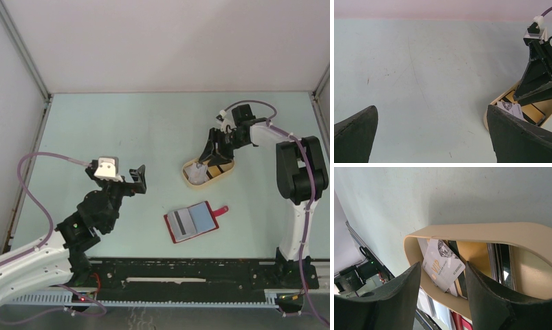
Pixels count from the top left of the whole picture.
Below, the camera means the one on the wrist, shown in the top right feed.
the point at (x=516, y=96) distance from lens: 384 millimeters
camera range to the point at (x=354, y=12): 574 millimeters
estimated depth of the point at (x=476, y=70): 516 millimeters
farther from lens, the point at (x=448, y=3) or the point at (x=544, y=69): the point at (x=448, y=3)
closer to camera (the point at (x=388, y=44) vs the point at (x=477, y=15)): the point at (x=388, y=44)
true distance the point at (x=516, y=96) to the point at (x=544, y=69): 73 millimeters
true distance the point at (x=388, y=44) to the point at (x=477, y=15): 345 millimeters
